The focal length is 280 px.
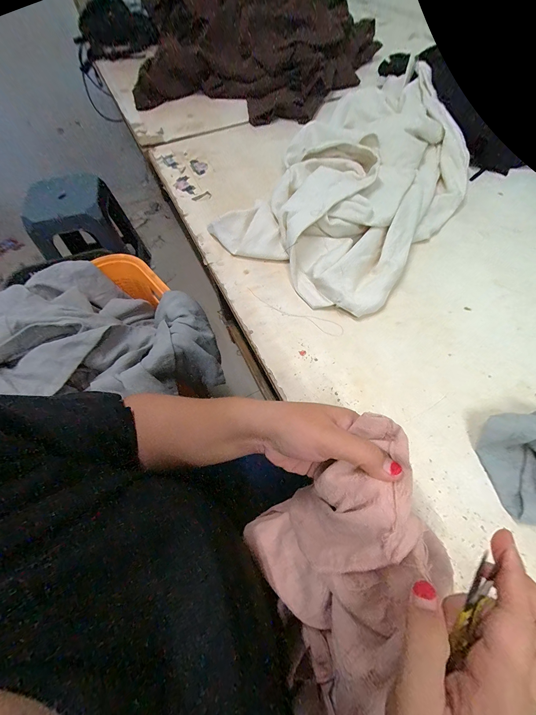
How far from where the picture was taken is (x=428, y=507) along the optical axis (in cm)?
28.3

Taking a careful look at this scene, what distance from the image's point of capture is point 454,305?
0.404 metres

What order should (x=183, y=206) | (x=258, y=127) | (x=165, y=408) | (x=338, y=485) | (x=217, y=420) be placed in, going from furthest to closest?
(x=258, y=127), (x=183, y=206), (x=165, y=408), (x=217, y=420), (x=338, y=485)

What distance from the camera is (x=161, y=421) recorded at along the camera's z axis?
0.297 meters

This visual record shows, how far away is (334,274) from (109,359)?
0.491 meters

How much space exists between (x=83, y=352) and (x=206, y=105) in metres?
0.688

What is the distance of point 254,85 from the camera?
2.391 ft

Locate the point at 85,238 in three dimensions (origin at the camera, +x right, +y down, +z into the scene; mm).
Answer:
(-854, -557, 1315)

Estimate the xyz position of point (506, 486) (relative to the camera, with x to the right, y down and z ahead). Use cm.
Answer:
(24.2, 13.1, 28.4)

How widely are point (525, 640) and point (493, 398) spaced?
25.5 centimetres

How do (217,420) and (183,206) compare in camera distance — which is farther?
(183,206)

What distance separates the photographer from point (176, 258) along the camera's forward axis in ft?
5.003

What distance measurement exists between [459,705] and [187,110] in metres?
1.010

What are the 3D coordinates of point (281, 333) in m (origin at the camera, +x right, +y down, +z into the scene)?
(0.019, -0.034, 0.396)

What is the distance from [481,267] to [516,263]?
2.17 inches

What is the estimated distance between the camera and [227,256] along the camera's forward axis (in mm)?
476

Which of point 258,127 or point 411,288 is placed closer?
point 411,288

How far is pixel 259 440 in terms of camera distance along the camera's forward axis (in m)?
0.246

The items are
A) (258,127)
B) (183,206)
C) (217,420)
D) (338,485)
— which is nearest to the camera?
(338,485)

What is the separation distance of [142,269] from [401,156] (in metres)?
0.621

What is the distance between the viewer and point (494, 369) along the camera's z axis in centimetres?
35.4

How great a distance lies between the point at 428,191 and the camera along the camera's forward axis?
49.1cm

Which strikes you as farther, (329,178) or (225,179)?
(225,179)
